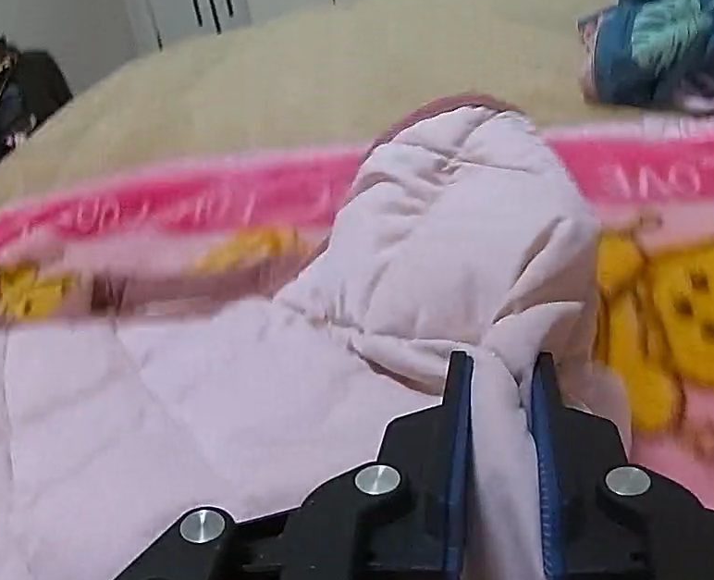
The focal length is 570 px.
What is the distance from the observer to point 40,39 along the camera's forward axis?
2252 mm

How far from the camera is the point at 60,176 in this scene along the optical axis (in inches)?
32.59

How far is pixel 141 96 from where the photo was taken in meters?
1.080

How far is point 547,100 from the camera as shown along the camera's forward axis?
61.8cm

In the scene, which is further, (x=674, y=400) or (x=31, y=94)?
(x=31, y=94)

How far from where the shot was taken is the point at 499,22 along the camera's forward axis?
3.064ft

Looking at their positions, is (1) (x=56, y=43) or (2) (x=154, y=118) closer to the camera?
(2) (x=154, y=118)

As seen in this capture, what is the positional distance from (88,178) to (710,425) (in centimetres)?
83.2

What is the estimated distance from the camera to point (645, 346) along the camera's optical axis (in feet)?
0.962

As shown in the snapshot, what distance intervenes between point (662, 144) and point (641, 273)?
18.9 centimetres

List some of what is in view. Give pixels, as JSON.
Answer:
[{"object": "jacket", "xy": [72, 453]}]

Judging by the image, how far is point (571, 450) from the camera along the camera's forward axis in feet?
0.268

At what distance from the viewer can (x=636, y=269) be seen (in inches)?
13.37

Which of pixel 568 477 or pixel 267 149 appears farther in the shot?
pixel 267 149

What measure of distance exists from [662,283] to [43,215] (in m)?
0.686

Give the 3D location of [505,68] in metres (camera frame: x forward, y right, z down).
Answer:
(0.738, 0.201, -0.312)

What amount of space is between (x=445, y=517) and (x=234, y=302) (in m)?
0.290

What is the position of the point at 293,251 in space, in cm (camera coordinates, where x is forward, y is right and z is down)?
(46.1, -5.2, -3.1)
